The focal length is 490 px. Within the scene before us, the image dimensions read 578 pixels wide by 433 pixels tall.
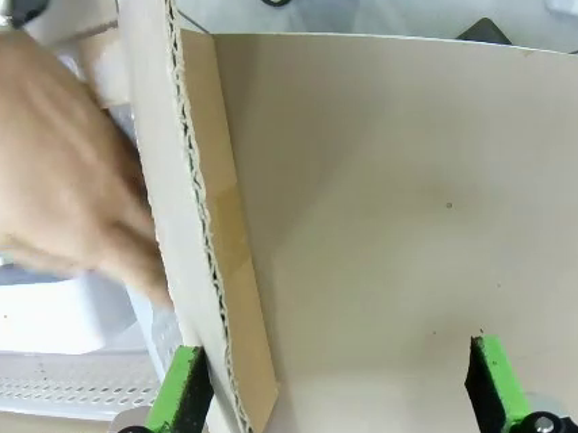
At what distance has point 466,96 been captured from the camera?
0.26 metres

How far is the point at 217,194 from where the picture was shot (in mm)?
288

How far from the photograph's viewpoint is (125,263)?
206mm

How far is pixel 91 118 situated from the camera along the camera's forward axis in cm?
19.3

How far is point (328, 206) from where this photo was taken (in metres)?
0.30

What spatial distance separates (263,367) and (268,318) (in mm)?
34

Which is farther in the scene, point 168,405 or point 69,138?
point 69,138

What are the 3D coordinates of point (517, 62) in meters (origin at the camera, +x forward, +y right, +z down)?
(0.251, 0.131, -0.089)

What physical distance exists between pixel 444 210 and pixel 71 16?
8.96 inches

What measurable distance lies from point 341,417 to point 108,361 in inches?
7.60

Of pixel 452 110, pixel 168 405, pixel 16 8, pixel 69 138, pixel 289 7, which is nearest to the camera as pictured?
pixel 168 405

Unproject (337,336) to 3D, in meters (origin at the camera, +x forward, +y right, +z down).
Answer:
(0.319, 0.032, 0.080)

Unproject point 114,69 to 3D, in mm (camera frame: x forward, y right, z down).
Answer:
(194, -75, -62)

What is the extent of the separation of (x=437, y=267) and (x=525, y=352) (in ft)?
0.29

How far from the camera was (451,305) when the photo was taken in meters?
0.30

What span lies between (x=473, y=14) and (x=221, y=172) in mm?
912

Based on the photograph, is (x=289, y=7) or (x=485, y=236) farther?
(x=289, y=7)

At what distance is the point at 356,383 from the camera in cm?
32.5

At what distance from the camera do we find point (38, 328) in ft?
0.90

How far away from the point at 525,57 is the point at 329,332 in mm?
213

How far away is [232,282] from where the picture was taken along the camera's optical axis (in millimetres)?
293

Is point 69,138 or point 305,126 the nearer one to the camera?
point 69,138

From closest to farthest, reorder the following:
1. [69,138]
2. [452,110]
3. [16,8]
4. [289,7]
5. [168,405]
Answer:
1. [168,405]
2. [16,8]
3. [69,138]
4. [452,110]
5. [289,7]
